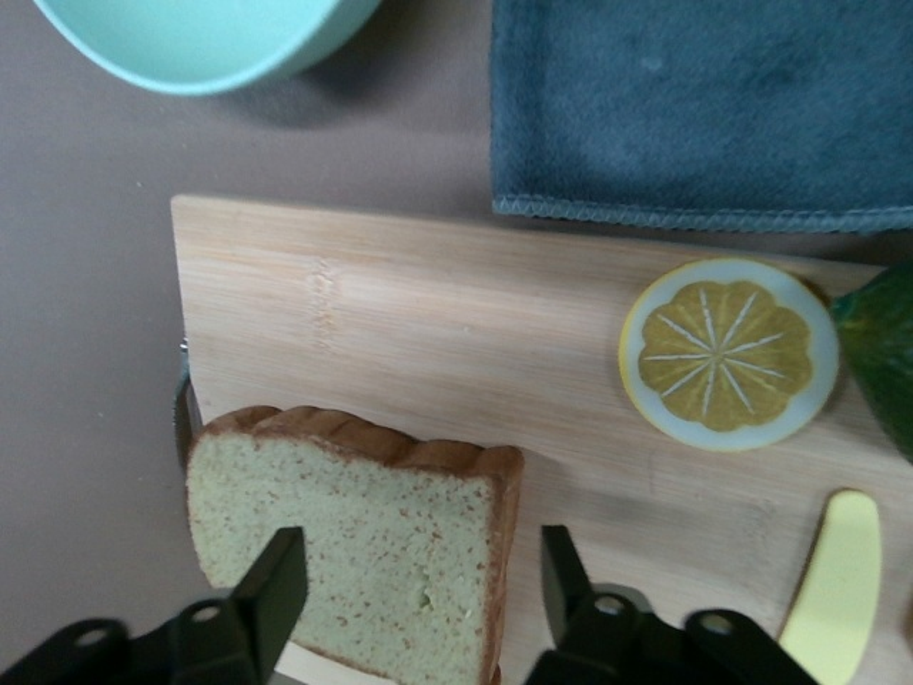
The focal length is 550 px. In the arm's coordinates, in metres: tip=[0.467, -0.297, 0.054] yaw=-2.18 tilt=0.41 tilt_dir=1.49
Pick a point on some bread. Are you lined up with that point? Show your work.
Bread: at (407, 520)
Where the gripper would land: (458, 492)
Gap right in the picture: about -0.020 m
Gap up in the picture: about -0.017 m
Picture right, in the arm's axes = (cos(yaw), sin(yaw)) = (cos(-2.18), sin(-2.18)) = (-0.572, -0.820)
Picture up, in the arm's axes = (-sin(yaw), cos(yaw)) = (0.820, -0.572)
Move = gap right * picture right + gap up * picture up = -0.020 * (-0.572, -0.820) + (-0.017) * (0.820, -0.572) = (-0.003, 0.026) m
Goal = tip + move = (0.467, -0.297) + (-0.003, 0.026) = (0.464, -0.271) m
Distance to move = sqrt((-0.003)^2 + 0.026^2) = 0.026 m
Lined up (within 0.02 m)? 0.026 >= 0.02, so no
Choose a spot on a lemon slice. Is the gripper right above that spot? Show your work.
Lemon slice: at (731, 348)
Where the gripper would land: (458, 492)
Gap right in the picture: about 0.080 m
Gap up in the picture: about 0.056 m
Picture right, in the arm's axes = (cos(yaw), sin(yaw)) = (cos(-2.18), sin(-2.18)) = (-0.572, -0.820)
Picture up, in the arm's axes = (-sin(yaw), cos(yaw)) = (0.820, -0.572)
Move = gap right * picture right + gap up * picture up = 0.080 * (-0.572, -0.820) + 0.056 * (0.820, -0.572) = (0.000, -0.098) m
Goal = tip + move = (0.467, -0.297) + (0.000, -0.098) = (0.467, -0.395) m
Distance to move = sqrt(0.000^2 + (-0.098)^2) = 0.098 m
Lined up (within 0.02 m)? 0.098 >= 0.02, so no
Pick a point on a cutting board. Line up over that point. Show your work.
Cutting board: at (430, 327)
Where the gripper would land: (458, 492)
Gap right in the picture: about -0.016 m
Gap up in the picture: about 0.054 m
Picture right, in the arm's axes = (cos(yaw), sin(yaw)) = (cos(-2.18), sin(-2.18)) = (-0.572, -0.820)
Picture up, in the arm's axes = (-sin(yaw), cos(yaw)) = (0.820, -0.572)
Move = gap right * picture right + gap up * picture up = -0.016 * (-0.572, -0.820) + 0.054 * (0.820, -0.572) = (0.053, -0.018) m
Goal = tip + move = (0.467, -0.297) + (0.053, -0.018) = (0.520, -0.315) m
Distance to move = sqrt(0.053^2 + (-0.018)^2) = 0.056 m
Lined up to begin with (within 0.02 m)? 0.056 >= 0.02, so no
